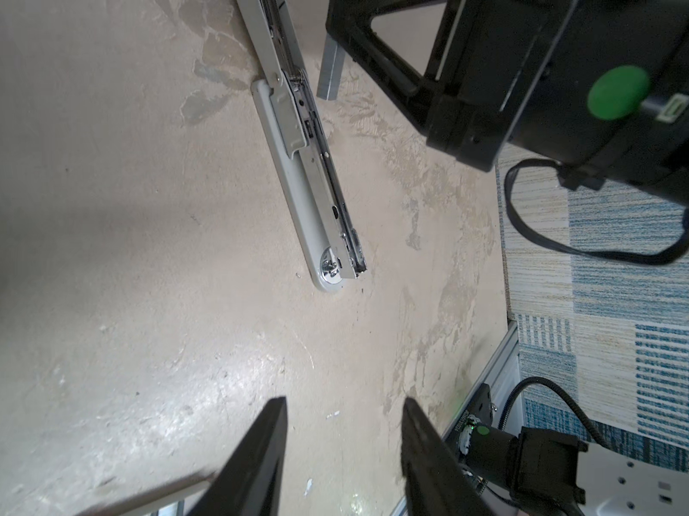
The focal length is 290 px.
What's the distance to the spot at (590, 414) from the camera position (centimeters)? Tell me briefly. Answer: The distance between the lens and the spot at (590, 414) is 59.3 cm.
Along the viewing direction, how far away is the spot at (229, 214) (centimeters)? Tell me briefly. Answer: The spot at (229, 214) is at a depth of 18.1 cm.
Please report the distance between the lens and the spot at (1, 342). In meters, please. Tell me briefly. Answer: The spot at (1, 342) sits 0.115 m from the camera.
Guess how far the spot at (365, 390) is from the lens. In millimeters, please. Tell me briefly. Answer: The spot at (365, 390) has a depth from the camera of 276 mm.
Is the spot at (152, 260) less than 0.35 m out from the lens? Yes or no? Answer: yes
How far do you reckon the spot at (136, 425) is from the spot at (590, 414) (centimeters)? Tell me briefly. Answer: distance from the spot at (136, 425) to the spot at (590, 414) is roughly 77.7 cm
